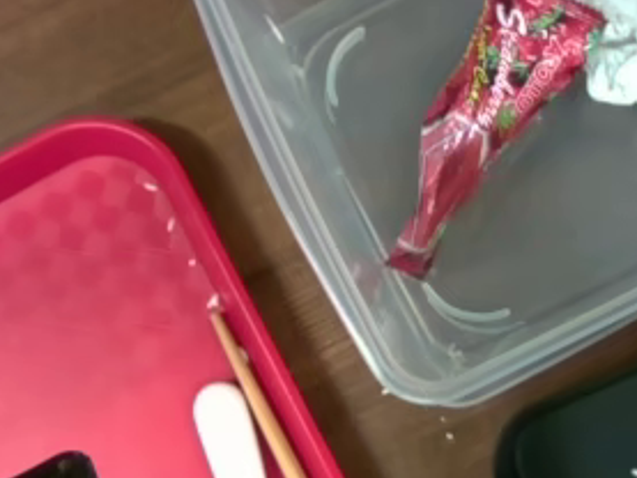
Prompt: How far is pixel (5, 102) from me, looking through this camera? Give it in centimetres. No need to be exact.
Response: 38 centimeters

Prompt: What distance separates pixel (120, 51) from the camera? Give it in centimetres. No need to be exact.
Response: 37 centimeters

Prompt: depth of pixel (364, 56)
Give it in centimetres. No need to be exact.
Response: 34 centimeters

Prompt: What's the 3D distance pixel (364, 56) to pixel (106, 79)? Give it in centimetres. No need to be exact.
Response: 12 centimeters

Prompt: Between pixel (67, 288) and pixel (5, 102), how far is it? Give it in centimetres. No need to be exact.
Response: 10 centimeters

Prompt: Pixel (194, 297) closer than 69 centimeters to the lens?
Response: yep

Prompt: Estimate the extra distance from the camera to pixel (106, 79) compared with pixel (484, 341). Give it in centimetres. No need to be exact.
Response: 6 centimeters

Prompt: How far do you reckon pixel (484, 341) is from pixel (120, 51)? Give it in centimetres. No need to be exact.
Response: 22 centimeters

